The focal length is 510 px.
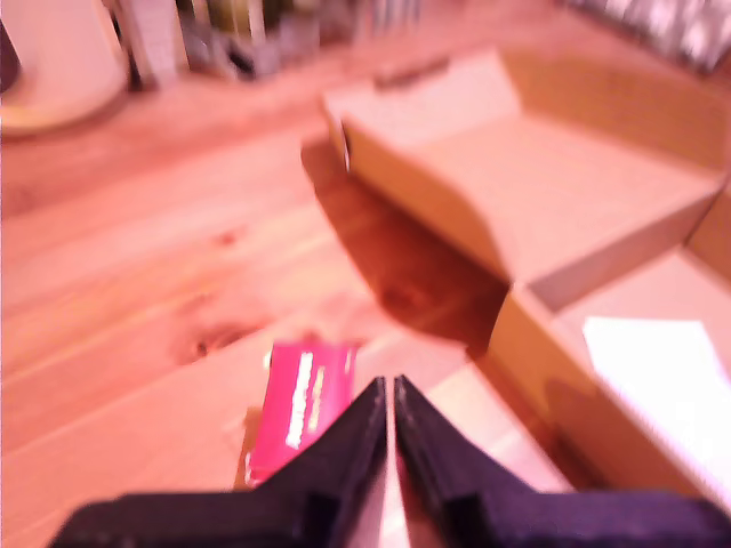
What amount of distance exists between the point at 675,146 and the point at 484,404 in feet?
0.802

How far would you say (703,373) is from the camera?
13.00 inches

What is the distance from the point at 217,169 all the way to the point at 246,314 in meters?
0.158

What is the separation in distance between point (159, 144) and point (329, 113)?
16.1 centimetres

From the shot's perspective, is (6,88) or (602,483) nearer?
(602,483)

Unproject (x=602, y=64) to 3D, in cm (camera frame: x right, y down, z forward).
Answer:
(18.5, -16.9, 41.0)

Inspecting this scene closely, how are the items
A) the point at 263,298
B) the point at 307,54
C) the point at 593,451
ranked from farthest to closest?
the point at 307,54 > the point at 263,298 > the point at 593,451

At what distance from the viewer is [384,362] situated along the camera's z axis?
327mm

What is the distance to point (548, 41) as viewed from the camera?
2.032ft

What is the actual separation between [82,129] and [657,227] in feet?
1.566

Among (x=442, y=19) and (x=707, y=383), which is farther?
(x=442, y=19)

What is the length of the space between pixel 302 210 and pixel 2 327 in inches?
8.49

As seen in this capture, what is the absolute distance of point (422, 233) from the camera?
40.3cm

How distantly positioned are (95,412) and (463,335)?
22.8 centimetres

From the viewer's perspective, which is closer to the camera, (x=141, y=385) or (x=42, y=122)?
(x=141, y=385)

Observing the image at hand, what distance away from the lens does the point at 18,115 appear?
1.410 ft

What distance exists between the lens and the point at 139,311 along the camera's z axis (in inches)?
13.52

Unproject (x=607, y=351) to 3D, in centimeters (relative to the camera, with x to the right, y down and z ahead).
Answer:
(15.5, 4.7, 33.7)

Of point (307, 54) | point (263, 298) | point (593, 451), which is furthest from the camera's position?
point (307, 54)

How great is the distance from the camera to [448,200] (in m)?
0.306

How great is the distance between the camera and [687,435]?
0.993 feet

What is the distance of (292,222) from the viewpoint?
1.327 ft

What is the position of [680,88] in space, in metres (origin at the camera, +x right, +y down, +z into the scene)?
(0.222, -0.136, 0.370)
